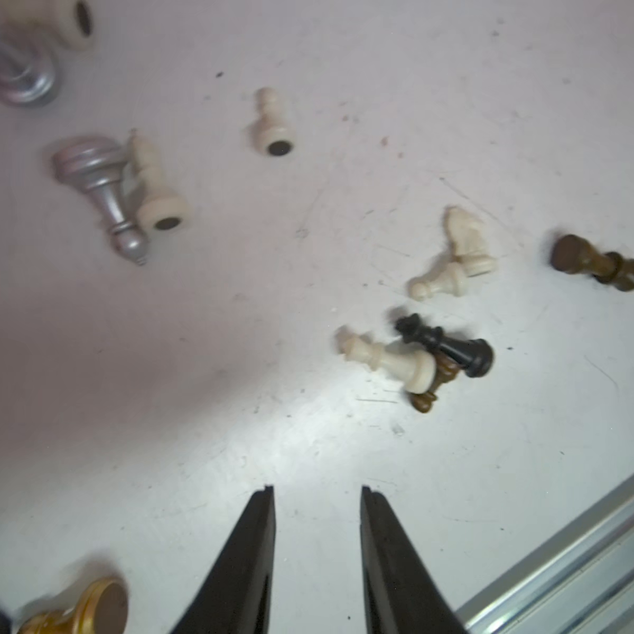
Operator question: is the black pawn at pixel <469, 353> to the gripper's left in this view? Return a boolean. false
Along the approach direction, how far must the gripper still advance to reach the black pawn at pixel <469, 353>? Around 7.6 centimetres to go.
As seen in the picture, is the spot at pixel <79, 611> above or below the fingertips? The spot at pixel <79, 611> appears below the fingertips in the picture.
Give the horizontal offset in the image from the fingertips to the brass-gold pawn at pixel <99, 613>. It comes to 8.3 centimetres to the left.
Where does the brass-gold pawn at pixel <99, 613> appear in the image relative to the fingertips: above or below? The brass-gold pawn at pixel <99, 613> appears below the fingertips in the image.
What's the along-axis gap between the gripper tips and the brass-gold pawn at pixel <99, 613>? The brass-gold pawn at pixel <99, 613> is 1.1 centimetres ahead.
